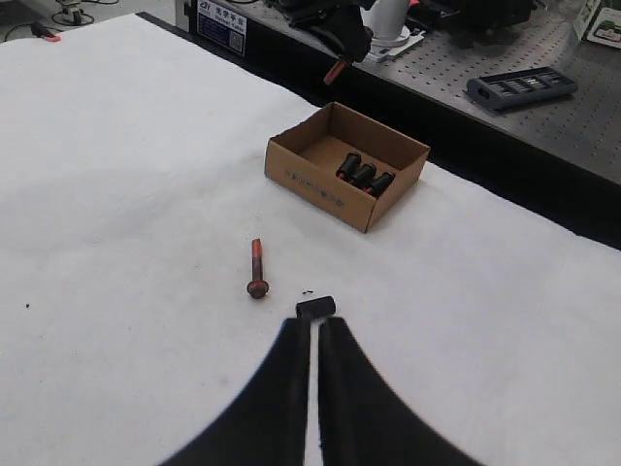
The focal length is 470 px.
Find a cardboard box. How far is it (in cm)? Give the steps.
Position in the image: (315, 179)
Edge pixels: (288, 129), (404, 194)
Size in pixels = sqrt((404 - 288)^2 + (194 - 129)^2) = 133 px
Physical size ≈ 16.9 cm
Distance from the camera = focal length * physical size / size in pixels = 470 * 16.9 / 133 = 59.7 cm
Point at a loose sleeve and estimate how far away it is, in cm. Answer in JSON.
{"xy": [315, 307], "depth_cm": 44.6}
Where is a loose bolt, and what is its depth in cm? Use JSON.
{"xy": [257, 267], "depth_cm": 47.1}
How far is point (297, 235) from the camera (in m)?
0.53
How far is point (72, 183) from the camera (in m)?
0.54
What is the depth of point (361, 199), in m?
0.52
